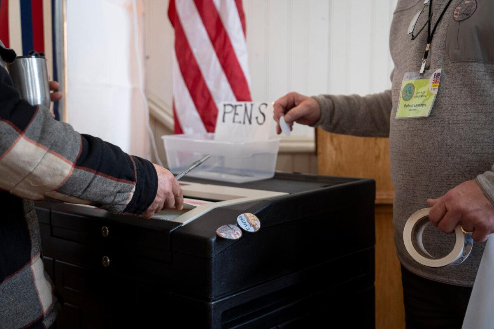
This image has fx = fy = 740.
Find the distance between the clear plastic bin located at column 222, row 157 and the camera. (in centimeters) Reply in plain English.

The clear plastic bin located at column 222, row 157 lies at roughly 189.4 centimeters from the camera.

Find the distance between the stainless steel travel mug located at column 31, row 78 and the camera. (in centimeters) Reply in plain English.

The stainless steel travel mug located at column 31, row 78 lies at roughly 153.0 centimeters from the camera.

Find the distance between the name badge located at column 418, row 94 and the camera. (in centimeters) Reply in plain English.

The name badge located at column 418, row 94 lies at roughly 151.7 centimeters from the camera.

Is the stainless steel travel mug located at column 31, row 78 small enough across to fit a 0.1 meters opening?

yes

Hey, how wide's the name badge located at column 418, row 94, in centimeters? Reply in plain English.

The name badge located at column 418, row 94 is approximately 7.6 centimeters in width.

